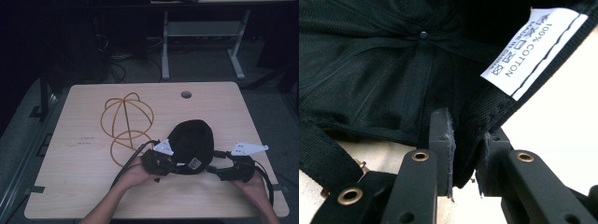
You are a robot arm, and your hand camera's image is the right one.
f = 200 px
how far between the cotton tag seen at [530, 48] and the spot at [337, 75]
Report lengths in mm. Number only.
116
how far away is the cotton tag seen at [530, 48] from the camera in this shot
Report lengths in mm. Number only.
77
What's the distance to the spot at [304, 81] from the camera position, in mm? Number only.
118
